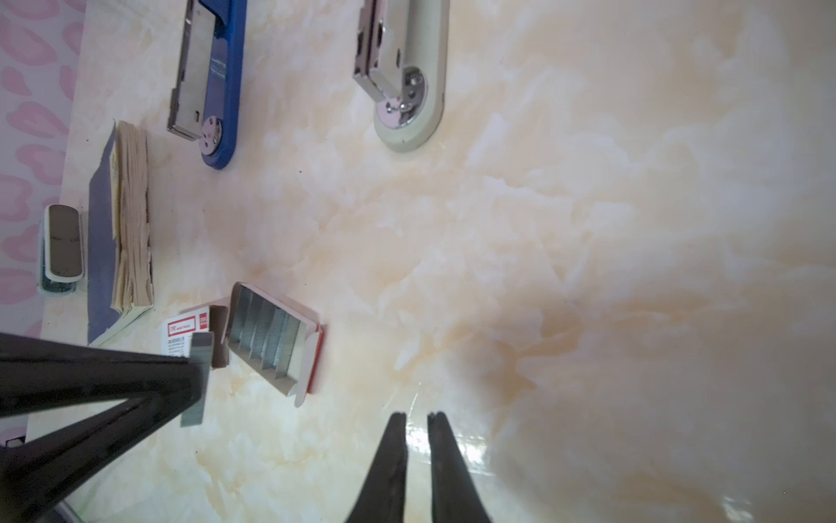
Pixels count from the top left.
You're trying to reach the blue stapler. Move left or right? Left
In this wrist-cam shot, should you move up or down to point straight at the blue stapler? Up
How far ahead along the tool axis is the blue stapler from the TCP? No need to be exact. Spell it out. Nineteen centimetres
